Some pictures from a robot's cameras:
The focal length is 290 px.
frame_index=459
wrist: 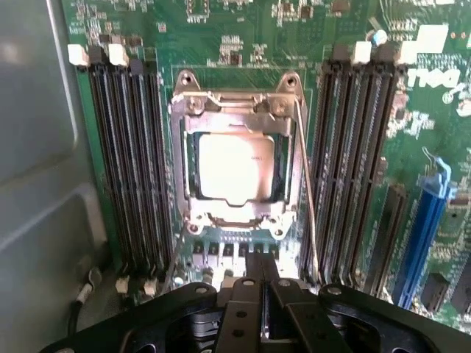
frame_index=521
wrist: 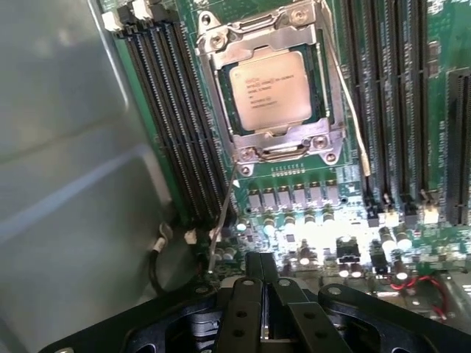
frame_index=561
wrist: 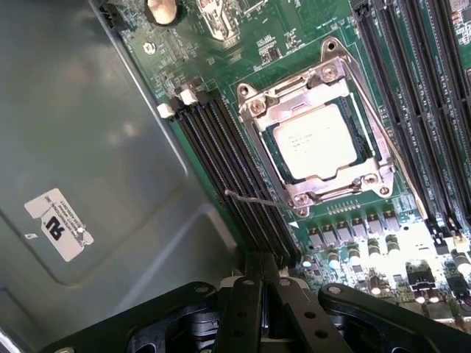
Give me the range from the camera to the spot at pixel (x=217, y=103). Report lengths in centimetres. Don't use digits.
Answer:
Nineteen centimetres
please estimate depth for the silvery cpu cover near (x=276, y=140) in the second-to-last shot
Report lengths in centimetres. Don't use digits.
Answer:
Eighteen centimetres
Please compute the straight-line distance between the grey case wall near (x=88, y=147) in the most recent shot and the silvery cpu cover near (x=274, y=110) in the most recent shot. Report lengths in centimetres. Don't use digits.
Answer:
Eleven centimetres
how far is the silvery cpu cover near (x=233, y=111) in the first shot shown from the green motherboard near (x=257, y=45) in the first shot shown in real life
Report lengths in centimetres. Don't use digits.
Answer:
Four centimetres
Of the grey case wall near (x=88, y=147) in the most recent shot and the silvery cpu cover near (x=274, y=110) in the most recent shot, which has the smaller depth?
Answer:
The grey case wall
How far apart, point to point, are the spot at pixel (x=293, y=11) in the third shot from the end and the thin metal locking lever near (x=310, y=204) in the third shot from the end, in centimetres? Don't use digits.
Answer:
Eleven centimetres
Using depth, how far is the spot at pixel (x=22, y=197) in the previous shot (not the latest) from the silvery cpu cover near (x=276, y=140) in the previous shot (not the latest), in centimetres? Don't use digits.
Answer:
Thirteen centimetres
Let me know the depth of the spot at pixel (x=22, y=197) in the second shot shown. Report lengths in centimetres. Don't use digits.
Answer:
Twelve centimetres
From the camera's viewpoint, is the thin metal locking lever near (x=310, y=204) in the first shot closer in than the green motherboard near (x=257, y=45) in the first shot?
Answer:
No
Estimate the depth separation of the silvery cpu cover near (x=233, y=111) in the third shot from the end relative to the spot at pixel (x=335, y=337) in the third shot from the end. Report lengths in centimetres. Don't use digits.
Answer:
Eight centimetres
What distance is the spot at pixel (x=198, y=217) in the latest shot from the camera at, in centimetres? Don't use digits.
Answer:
Twenty-two centimetres
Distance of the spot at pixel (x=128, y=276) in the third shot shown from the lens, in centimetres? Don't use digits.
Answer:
Fifteen centimetres
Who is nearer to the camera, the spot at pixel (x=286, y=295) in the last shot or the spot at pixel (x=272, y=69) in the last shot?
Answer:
The spot at pixel (x=286, y=295) in the last shot
